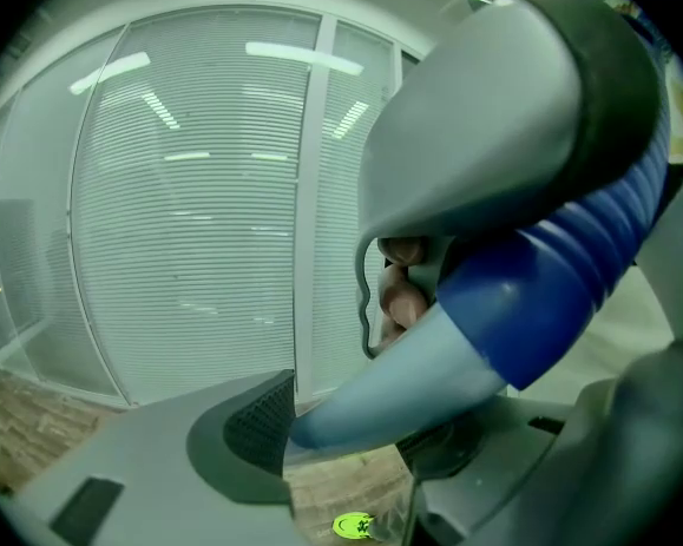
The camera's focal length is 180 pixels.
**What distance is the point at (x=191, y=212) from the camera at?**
23.9 in

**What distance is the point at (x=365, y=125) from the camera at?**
31.2 in

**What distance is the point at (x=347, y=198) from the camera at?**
33.7 in

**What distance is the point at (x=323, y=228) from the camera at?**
33.3 in

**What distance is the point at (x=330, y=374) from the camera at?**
42.4 in

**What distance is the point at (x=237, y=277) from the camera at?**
29.3 in

